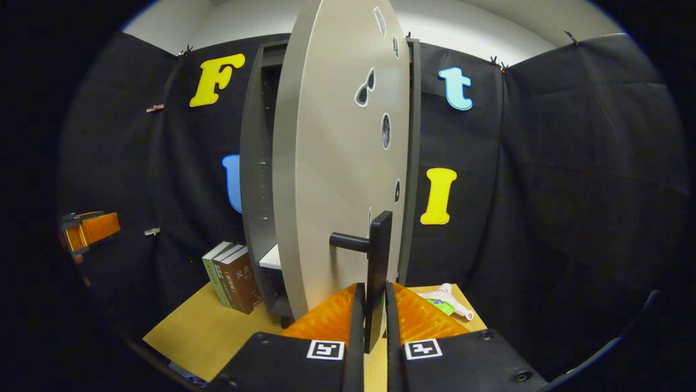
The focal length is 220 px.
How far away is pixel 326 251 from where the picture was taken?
135mm

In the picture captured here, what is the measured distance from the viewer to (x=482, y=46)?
0.738 m

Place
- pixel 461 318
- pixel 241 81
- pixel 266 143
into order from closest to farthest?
1. pixel 266 143
2. pixel 461 318
3. pixel 241 81

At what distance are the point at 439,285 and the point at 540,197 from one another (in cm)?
75.2

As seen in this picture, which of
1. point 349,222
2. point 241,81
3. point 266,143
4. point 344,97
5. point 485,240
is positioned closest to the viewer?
point 344,97

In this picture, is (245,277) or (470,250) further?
(470,250)

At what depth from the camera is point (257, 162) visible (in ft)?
1.381

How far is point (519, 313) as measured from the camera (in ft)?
1.918

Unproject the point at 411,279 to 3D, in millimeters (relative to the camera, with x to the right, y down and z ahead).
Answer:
(322, 497, 1005)

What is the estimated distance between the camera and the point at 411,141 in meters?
0.370

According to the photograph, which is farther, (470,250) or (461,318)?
(470,250)

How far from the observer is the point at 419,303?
99 mm

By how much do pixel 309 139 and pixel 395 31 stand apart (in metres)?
0.317

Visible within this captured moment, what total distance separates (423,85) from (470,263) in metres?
1.077

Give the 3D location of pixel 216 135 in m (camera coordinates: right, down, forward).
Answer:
(-0.532, -0.260, 0.704)

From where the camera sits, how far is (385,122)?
0.233 metres

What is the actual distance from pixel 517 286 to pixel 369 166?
1.004 meters

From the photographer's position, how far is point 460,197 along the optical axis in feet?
2.990

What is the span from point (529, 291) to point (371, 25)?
109.5cm

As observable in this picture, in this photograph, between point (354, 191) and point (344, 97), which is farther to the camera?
point (354, 191)

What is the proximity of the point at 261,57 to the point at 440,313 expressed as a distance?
519 millimetres

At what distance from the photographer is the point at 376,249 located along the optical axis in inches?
4.79

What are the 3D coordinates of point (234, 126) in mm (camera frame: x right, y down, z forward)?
(-448, -293, 707)
